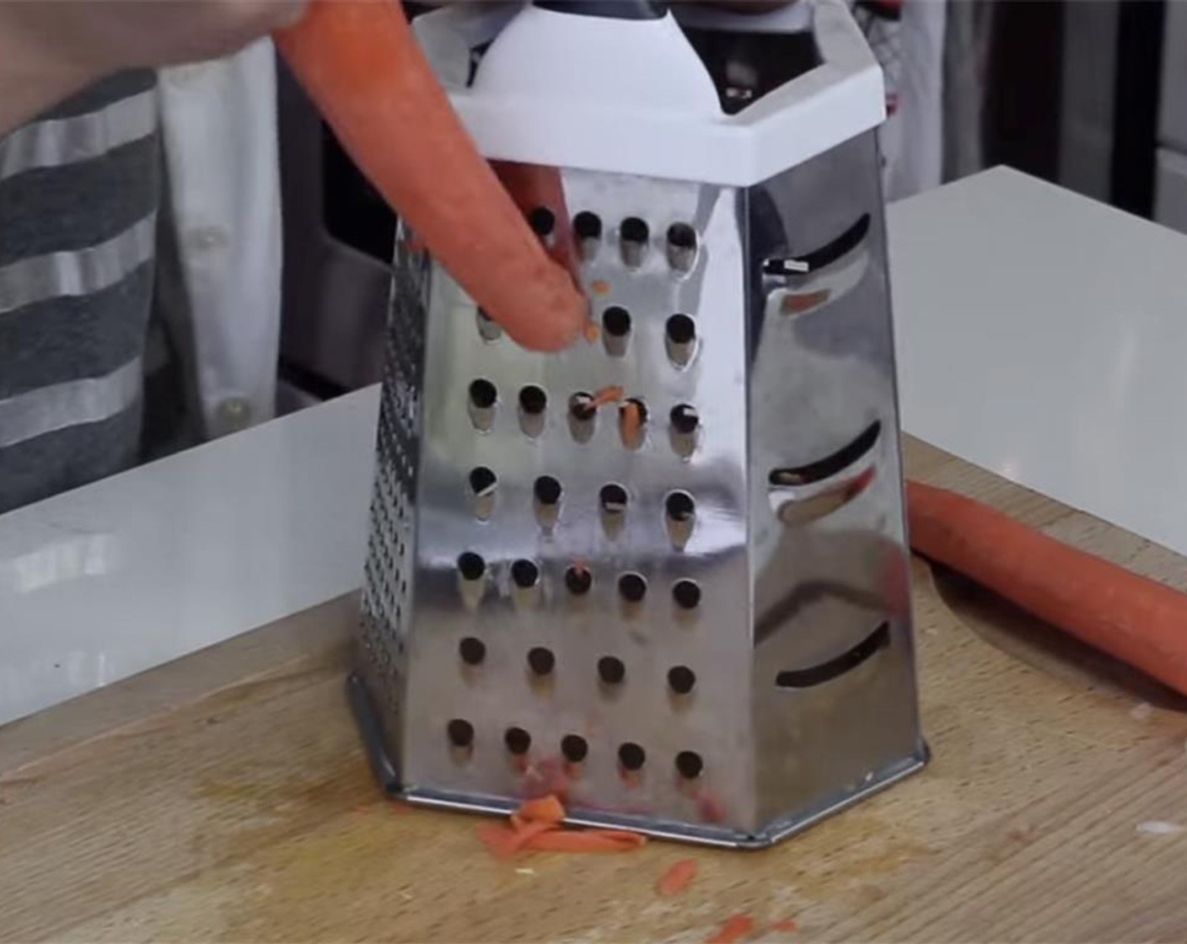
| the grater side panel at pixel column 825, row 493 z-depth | 84.5 centimeters |
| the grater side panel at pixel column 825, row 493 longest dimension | 17.8 centimeters |
